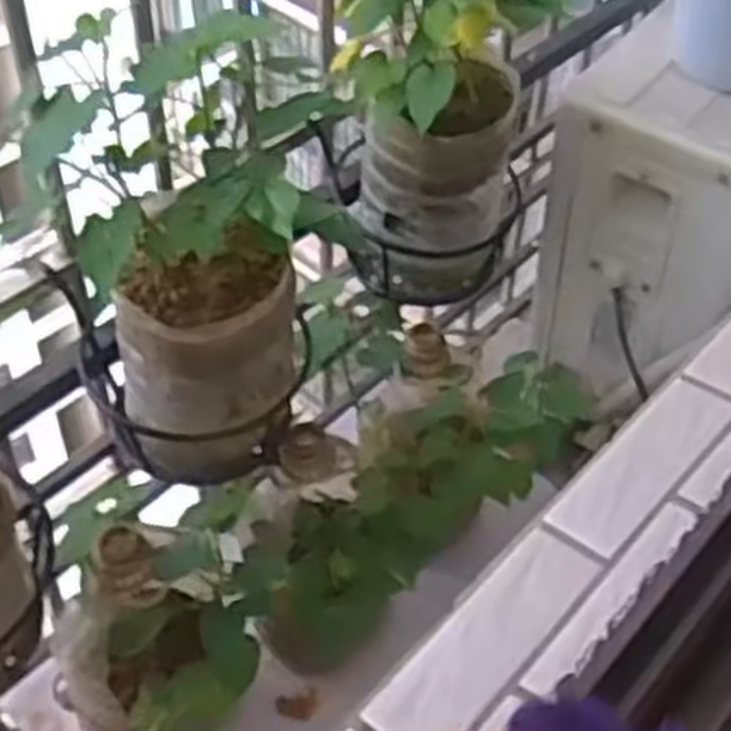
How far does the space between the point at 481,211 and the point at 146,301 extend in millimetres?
459

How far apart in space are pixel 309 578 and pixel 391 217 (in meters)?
0.394

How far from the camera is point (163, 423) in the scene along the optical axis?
1.043m

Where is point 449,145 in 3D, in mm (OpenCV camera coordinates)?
(83, -219, 1077)

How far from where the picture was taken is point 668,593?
0.563 meters

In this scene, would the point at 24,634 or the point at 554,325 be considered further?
the point at 554,325

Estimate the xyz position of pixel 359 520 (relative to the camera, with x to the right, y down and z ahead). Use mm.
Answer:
(-6, 161, 1158)

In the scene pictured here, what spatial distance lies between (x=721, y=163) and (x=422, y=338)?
37.2 cm

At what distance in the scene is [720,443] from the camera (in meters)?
0.640

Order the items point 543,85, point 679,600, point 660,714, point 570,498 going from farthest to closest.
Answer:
point 543,85 → point 570,498 → point 679,600 → point 660,714

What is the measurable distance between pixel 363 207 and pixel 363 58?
21.7cm

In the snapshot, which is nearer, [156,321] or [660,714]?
[660,714]

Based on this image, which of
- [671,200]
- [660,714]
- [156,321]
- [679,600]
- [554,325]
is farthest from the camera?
[554,325]

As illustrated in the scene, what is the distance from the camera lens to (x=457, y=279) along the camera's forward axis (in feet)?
4.150

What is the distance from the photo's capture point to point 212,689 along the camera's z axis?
3.410 feet

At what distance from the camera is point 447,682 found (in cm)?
54.4

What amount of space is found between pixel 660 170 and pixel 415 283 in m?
0.317

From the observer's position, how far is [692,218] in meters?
1.109

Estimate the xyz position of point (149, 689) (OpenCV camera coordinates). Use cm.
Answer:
(-19.6, 29.5, 104.0)

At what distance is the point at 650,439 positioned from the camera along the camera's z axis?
0.650m

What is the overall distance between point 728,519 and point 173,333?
0.513m

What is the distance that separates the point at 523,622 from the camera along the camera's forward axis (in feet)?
1.856

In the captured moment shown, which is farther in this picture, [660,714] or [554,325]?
[554,325]
